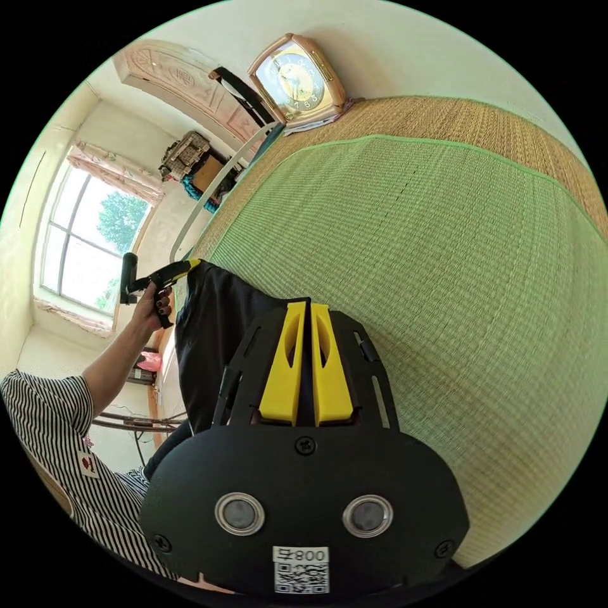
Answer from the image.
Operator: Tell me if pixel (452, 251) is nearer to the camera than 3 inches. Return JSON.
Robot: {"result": false}
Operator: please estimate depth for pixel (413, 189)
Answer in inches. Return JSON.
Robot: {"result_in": 6.7}
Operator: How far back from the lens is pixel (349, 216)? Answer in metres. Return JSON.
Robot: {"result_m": 0.221}
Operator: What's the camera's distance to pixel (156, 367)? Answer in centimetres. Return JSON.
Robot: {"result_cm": 243.9}
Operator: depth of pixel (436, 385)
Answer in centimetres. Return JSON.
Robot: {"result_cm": 11.7}
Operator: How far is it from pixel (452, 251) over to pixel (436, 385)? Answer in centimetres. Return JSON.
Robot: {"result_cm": 12.6}
